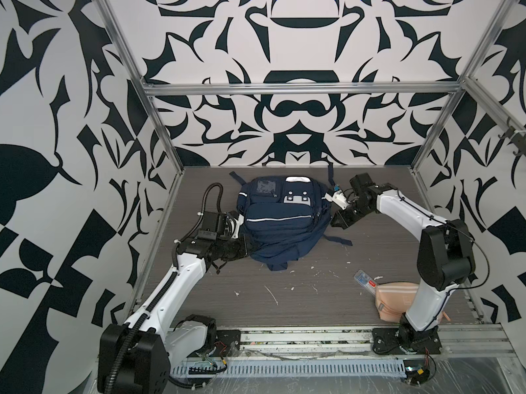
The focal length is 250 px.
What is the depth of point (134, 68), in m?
0.890
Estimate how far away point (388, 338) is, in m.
0.758
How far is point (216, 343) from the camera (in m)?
0.742
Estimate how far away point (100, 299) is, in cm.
74.8
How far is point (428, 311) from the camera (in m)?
0.585
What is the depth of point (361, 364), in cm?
72.2
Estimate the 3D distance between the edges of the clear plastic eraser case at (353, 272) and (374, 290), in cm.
8.9
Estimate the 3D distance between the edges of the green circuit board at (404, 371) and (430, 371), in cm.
6.9
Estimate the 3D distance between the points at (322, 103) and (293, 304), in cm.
78.2
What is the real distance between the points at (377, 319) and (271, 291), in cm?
35.6
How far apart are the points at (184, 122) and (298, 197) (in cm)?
60.1
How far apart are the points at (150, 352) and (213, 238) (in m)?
0.287
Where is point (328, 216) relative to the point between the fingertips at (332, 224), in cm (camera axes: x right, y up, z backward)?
-2.0, 3.0, 2.1
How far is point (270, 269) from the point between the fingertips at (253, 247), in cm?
9.0
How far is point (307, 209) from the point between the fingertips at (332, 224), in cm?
11.1
